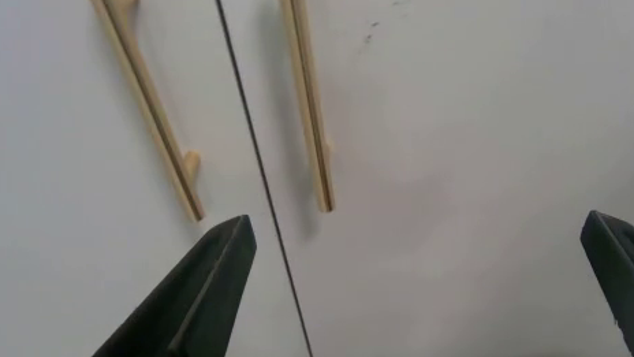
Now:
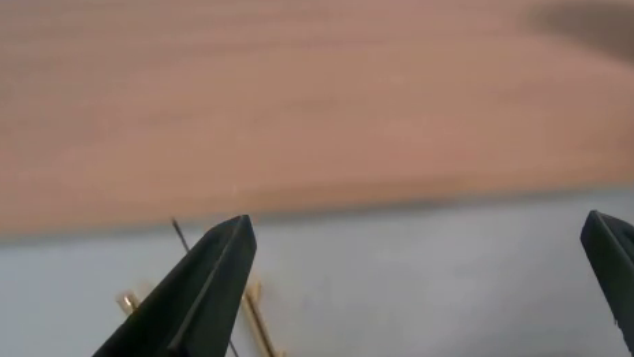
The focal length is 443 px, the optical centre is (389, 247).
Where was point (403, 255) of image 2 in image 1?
out of view
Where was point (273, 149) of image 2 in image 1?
out of view
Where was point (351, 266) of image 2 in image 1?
out of view
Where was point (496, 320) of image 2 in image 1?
out of view
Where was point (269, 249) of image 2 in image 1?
out of view
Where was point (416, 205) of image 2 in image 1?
out of view
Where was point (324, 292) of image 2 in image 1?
out of view
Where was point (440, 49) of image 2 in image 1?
out of view
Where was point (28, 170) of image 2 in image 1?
out of view
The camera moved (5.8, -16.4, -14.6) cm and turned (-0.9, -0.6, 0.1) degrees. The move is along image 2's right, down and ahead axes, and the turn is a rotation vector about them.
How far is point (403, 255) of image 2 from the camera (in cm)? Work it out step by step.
Match in image 1: out of view, so can't triangulate
Depth by eye ≈ 31.5 cm
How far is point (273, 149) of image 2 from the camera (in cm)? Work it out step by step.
Match in image 1: out of view, so can't triangulate
Depth by eye ≈ 29.0 cm
